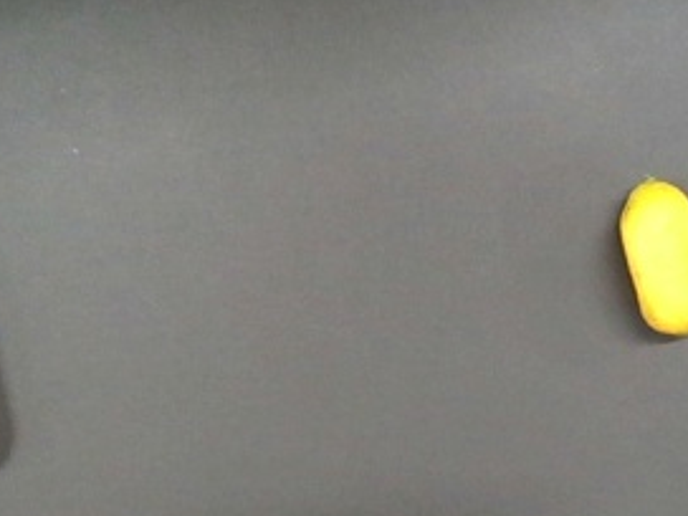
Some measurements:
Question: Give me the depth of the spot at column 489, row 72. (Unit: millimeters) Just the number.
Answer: 570

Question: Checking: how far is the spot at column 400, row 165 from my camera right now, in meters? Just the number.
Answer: 0.582

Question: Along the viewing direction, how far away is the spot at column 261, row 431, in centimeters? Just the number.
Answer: 60.5

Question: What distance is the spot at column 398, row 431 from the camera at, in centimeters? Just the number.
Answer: 59.0

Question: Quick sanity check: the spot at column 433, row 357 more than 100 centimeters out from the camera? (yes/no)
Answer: No.

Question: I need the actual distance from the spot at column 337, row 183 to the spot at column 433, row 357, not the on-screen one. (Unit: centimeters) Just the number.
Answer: 11.9

